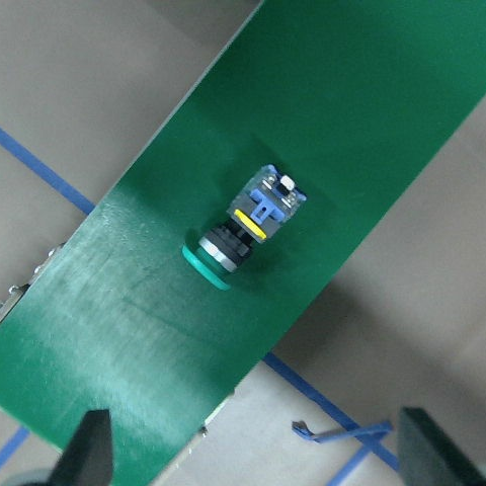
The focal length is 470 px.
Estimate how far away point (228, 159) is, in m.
0.301
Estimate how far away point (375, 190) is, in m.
0.309
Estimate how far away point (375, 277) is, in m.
0.393
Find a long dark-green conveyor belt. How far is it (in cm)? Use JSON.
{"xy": [342, 93], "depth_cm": 30.0}
